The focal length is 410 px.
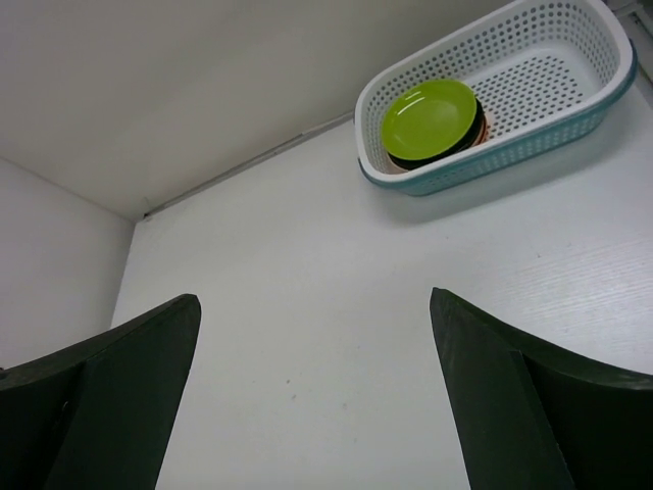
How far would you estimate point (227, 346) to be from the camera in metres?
0.718

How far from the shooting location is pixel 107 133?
2.803ft

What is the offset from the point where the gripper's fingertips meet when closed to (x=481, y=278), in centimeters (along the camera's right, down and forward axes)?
(20.5, 2.0, 37.9)

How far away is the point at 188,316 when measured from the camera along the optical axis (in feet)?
0.449

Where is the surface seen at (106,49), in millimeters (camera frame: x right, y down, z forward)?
(-385, -344, 692)

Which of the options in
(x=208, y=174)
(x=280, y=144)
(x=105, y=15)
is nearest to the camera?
(x=105, y=15)

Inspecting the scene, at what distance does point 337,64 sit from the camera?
2.414ft

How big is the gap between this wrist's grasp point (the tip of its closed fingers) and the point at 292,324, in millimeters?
526

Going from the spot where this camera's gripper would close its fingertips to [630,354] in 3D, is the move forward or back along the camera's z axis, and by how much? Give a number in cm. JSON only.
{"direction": "forward", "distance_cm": 26.1}

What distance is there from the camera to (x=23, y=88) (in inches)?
29.59

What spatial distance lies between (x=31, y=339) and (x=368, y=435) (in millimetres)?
750

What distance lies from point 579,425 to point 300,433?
0.569 m

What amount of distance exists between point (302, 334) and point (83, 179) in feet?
2.357

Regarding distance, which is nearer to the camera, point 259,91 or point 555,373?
point 555,373

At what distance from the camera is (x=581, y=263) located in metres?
0.470

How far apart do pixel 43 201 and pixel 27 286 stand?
0.708ft

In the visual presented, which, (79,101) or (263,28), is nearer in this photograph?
(263,28)

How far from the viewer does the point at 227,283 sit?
78.8cm

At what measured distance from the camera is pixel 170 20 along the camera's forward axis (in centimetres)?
65.4

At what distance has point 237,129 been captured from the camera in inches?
33.81

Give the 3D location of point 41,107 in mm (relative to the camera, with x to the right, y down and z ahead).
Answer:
(-570, -278, 791)

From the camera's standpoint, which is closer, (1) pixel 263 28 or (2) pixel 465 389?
(2) pixel 465 389

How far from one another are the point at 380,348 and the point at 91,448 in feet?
1.658

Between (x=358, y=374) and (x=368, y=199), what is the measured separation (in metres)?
0.287

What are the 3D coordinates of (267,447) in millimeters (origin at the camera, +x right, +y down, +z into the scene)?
(-89, 294, 591)

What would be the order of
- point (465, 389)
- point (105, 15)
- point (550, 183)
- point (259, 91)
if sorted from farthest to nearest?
point (259, 91) > point (105, 15) > point (550, 183) > point (465, 389)

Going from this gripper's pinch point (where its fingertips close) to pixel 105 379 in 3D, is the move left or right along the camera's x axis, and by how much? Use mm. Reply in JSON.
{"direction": "left", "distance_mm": 43}
